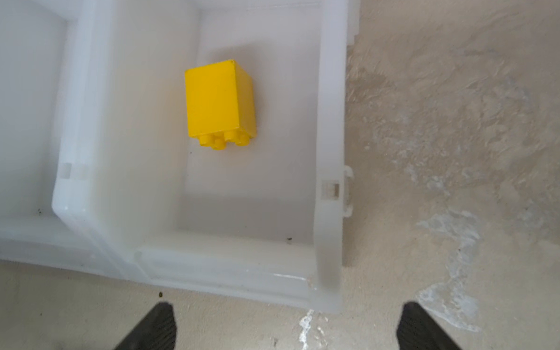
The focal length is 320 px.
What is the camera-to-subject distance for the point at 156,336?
87 millimetres

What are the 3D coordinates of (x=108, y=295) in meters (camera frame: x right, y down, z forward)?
(-0.121, 0.078, 0.236)

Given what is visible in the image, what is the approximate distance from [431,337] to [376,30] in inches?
6.58

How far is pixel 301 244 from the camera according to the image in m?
0.197

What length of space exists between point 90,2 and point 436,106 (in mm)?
193

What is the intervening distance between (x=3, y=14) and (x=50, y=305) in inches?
7.69

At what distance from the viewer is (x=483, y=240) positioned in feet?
0.570

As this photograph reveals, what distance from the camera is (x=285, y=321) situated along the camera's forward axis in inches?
7.93

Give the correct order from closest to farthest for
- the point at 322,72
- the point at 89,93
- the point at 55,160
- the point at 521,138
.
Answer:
the point at 322,72
the point at 89,93
the point at 521,138
the point at 55,160

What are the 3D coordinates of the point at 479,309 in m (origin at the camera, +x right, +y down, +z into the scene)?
(0.106, 0.066, 0.174)

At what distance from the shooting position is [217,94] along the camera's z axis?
0.180 m

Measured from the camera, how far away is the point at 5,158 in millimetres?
223

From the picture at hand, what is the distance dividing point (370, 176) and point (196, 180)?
11.2 centimetres

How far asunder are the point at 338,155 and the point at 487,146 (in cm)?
10.9

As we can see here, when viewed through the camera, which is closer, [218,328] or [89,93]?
[89,93]

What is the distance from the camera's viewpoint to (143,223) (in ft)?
0.600

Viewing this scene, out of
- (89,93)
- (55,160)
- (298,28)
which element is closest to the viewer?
(89,93)

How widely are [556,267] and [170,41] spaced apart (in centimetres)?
24.3

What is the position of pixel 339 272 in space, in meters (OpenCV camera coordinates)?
(0.024, 0.036, 0.132)

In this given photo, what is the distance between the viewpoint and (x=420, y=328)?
85 mm

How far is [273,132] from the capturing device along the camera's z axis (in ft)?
0.671

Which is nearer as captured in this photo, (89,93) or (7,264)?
(89,93)

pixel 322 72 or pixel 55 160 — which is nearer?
pixel 322 72
